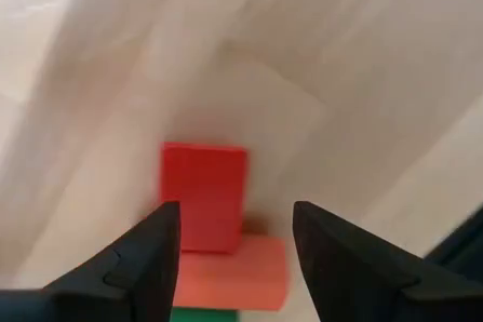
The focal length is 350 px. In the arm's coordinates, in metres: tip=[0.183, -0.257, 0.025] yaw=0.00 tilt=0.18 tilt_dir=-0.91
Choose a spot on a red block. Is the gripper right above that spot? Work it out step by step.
Red block: at (204, 191)
Going straight down, the gripper lands at: (227, 197)
Error right in the image ≈ -0.008 m
Error up in the image ≈ 0.002 m
Image right, in the arm's axes = (cos(yaw), sin(yaw)) = (cos(0.00), sin(0.00)) = (1.000, 0.000)
Image up, in the arm's axes = (-sin(yaw), cos(yaw)) = (0.000, 1.000)
Move = error right · image right + error up · image up = -0.008 · (1.000, 0.000) + 0.002 · (0.000, 1.000) = (-0.008, 0.002) m
Goal = tip + move = (0.183, -0.257) + (-0.008, 0.002) = (0.175, -0.255) m
Length of the move = √((-0.008)² + 0.002²) = 0.008 m
Lined up (within 0.02 m)? 0.008 < 0.02, so yes
